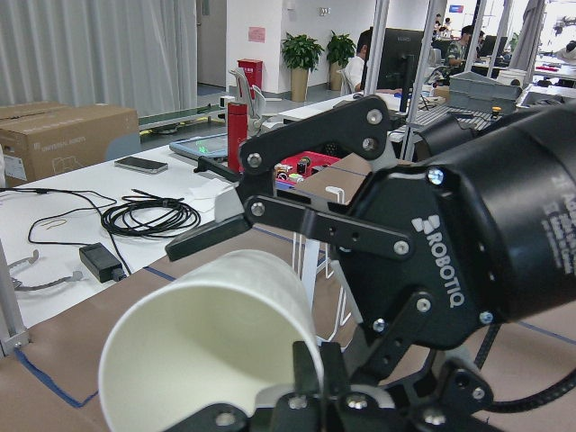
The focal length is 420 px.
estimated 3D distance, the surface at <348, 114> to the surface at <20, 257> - 0.918 m
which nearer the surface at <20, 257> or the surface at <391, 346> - the surface at <391, 346>
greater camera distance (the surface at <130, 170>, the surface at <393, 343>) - the surface at <130, 170>
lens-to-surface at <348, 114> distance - 0.158 m
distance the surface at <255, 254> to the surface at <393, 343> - 0.077 m
